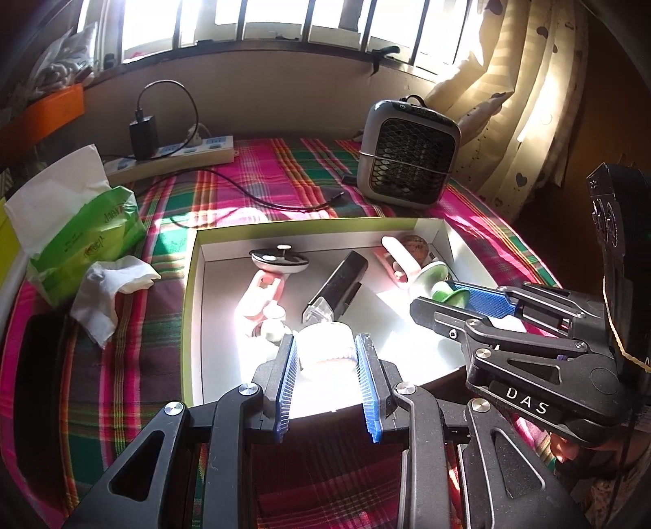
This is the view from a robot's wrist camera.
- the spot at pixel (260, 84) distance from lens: 39.6 centimetres
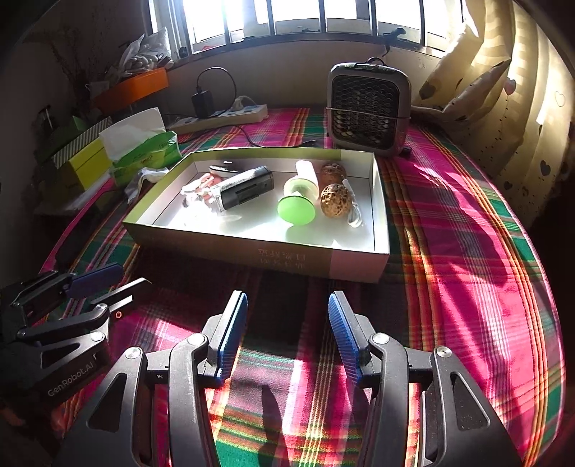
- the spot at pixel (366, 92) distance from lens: 22.3 centimetres
